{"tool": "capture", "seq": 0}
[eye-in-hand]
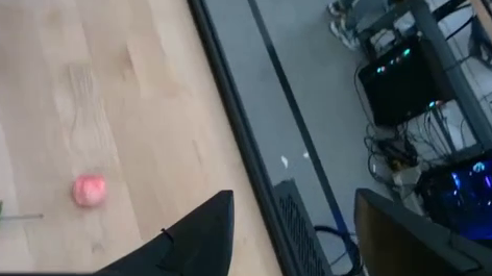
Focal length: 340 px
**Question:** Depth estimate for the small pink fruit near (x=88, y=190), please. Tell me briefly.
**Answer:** Its depth is about 31.5 cm.

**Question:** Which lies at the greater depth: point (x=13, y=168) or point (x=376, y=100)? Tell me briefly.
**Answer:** My answer is point (x=376, y=100).

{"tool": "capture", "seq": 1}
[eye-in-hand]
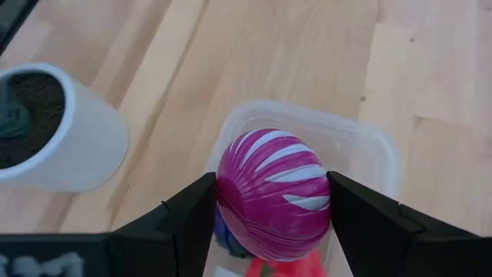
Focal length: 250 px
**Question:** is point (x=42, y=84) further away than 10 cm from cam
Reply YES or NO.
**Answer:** YES

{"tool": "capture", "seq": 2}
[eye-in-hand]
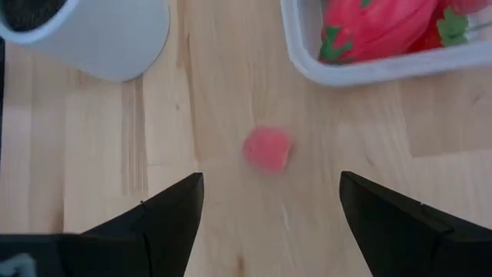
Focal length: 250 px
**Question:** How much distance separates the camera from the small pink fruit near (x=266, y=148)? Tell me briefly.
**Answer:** About 14.9 cm from the camera.

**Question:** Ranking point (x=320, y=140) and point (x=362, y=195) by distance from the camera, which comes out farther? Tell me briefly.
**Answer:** It's point (x=320, y=140).

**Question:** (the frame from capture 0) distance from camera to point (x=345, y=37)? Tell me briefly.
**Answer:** 261.9 cm, roughly.

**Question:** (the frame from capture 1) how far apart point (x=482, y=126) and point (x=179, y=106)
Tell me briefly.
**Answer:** About 27.8 cm.

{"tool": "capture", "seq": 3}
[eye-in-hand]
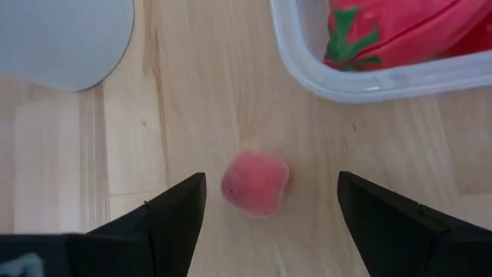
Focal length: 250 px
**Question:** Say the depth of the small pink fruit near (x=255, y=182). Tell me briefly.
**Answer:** Estimated at 10.7 cm.

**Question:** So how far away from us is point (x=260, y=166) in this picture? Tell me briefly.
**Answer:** Looks like 11.1 cm.

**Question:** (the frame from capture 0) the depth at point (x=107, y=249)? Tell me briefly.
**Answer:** That's 32.5 cm.

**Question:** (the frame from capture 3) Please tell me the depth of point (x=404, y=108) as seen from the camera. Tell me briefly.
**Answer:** Maybe 11.1 cm.

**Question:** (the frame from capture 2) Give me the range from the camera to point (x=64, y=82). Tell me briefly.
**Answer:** Its depth is about 24.6 cm.

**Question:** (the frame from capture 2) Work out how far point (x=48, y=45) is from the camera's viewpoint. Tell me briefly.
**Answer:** Depth: 15.7 cm.

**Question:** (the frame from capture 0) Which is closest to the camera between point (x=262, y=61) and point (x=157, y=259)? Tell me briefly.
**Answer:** Point (x=157, y=259) is closer.

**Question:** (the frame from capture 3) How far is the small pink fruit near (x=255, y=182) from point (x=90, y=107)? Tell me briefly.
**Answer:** Close to 14.1 cm.

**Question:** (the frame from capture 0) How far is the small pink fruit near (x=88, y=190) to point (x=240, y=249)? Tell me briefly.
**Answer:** Straight line: 18.5 cm.

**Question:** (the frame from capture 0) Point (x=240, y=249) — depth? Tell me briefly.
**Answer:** Around 40.3 cm.

